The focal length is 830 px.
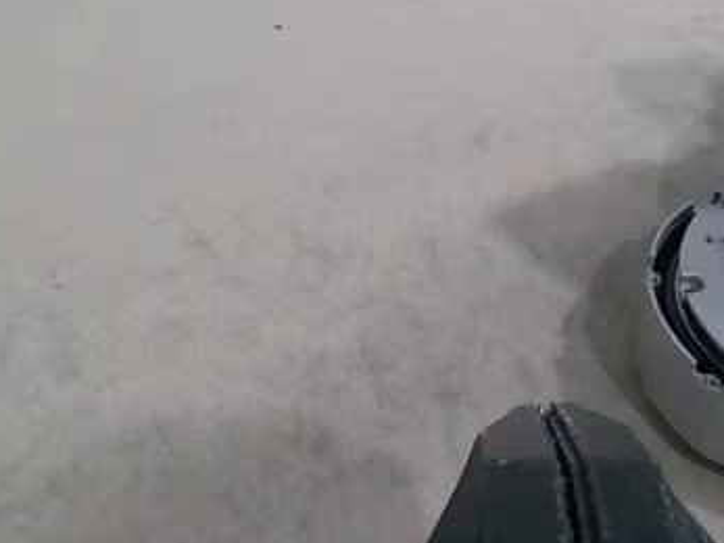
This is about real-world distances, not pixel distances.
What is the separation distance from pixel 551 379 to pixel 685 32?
0.201 meters

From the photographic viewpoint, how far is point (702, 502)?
0.579ft

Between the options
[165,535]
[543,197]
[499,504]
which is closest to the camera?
[499,504]

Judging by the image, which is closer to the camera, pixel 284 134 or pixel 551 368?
pixel 551 368

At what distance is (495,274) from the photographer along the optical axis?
0.770 ft

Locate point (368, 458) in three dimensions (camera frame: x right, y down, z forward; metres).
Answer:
(0.002, 0.044, 0.192)

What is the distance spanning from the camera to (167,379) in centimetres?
21.7

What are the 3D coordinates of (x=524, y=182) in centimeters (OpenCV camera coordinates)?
(5.3, -2.9, 26.5)

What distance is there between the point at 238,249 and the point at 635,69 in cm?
16.8

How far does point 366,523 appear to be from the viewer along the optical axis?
0.588 ft

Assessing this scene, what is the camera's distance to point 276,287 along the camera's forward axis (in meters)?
0.238

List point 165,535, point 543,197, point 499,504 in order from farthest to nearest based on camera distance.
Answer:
point 543,197
point 165,535
point 499,504

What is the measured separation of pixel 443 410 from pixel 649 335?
53 mm

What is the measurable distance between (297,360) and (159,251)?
6.2 centimetres

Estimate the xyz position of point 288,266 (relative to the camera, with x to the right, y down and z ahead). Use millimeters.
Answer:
(-20, -1, 245)

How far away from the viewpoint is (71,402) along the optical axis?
214mm

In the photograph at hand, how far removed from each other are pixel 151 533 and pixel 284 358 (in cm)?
5.6

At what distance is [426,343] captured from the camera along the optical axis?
8.55 inches

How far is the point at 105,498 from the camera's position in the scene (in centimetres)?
19.2

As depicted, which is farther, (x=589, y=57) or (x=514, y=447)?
(x=589, y=57)

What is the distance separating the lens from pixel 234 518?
18.4 centimetres

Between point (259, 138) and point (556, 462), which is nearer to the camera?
point (556, 462)

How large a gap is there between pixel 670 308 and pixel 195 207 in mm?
150
